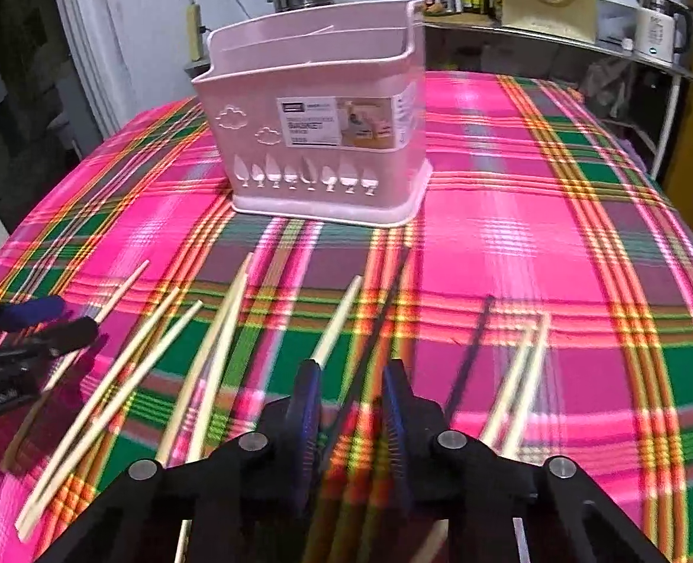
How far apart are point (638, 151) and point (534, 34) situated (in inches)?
25.77

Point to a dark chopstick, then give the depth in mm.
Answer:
(389, 301), 189 mm

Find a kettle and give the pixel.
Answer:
[657,25]

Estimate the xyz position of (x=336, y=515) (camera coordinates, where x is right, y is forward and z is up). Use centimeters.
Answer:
(-0.4, 11.9, -9.0)

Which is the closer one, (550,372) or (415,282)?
(550,372)

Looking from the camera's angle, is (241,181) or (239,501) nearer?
(239,501)

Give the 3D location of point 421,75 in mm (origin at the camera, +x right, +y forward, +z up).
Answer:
(48, 204, 132)

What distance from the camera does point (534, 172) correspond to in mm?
259

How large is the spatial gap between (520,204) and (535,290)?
8.1 cm

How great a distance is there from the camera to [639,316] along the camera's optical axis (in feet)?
0.506

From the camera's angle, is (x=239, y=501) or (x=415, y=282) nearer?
(x=239, y=501)

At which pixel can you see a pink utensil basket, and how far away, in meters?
[321,137], 0.203 meters

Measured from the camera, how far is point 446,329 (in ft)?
0.565

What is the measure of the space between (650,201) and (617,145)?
0.357 feet

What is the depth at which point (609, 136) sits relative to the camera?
0.299 m

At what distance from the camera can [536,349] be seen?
0.155 metres

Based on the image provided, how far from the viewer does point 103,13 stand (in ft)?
2.316

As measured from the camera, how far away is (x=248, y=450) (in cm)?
7.6

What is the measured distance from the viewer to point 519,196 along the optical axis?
0.239m
